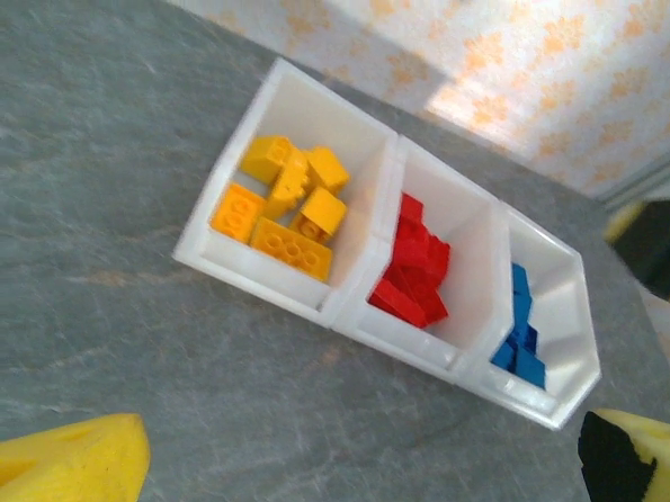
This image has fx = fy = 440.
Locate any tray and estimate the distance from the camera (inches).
(257, 284), 12 in
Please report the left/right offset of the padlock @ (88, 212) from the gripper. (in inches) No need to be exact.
This image doesn't seem to have a padlock in it.
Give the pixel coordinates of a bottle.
I'd need a view that shows the bottle, and this one doesn't.
